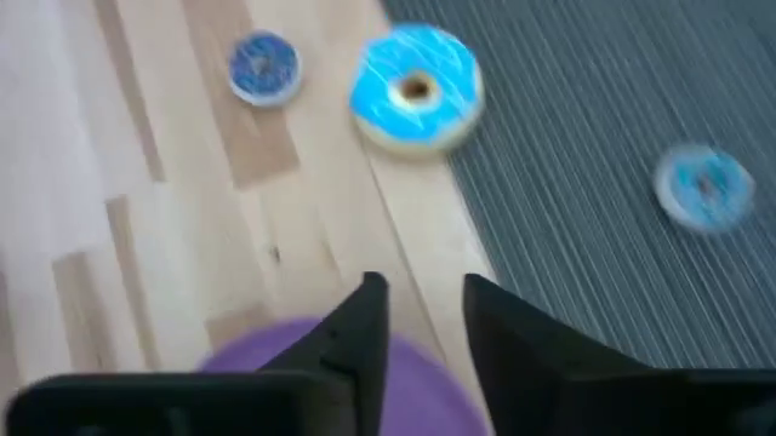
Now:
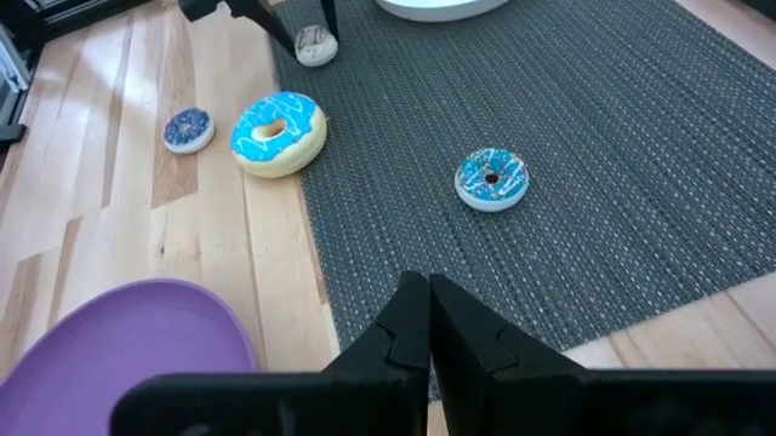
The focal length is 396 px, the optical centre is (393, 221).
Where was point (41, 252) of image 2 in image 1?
[82, 248]
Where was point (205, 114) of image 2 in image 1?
[289, 45]
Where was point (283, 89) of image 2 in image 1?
[387, 5]
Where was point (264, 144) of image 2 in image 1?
[419, 118]
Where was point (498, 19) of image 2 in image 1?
out of view
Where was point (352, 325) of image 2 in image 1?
hidden
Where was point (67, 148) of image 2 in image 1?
[45, 69]
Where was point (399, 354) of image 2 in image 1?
on the gripper
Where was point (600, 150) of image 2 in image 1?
out of view
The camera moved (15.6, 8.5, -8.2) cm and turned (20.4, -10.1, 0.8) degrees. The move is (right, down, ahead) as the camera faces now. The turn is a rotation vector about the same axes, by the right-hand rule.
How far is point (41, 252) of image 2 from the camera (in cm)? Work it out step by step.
Same point in image 1: (82, 248)
Lens distortion: small
With the camera's turn undone = (82, 248) rotated by (-20.4, 10.1, -0.8) degrees = (162, 392)
Shift in y = 392 - 252 = 140 px
Pixels from centre = 392 - 221 = 171 px
Depth = (focal length * move down - pixels from centre * move ahead) / shift = (396 * 8.5 - 171 * (-8.2)) / 140 = (3366 - (-1402.2)) / 140 = 4768.2 / 140 = 34.1 cm
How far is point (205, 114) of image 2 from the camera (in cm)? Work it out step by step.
Same point in image 1: (289, 45)
Lens distortion: small
With the camera's turn undone = (289, 45) rotated by (-20.4, 10.1, -0.8) degrees = (366, 200)
Shift in x = 366 - 205 = 161 px
Pixels from centre = 366 - 393 = -27 px
Depth = (focal length * move right - pixels from centre * move ahead) / shift = (396 * 15.6 - (-27) * (-8.2)) / 161 = (6177.6 - 221.4) / 161 = 5956.2 / 161 = 37.0 cm
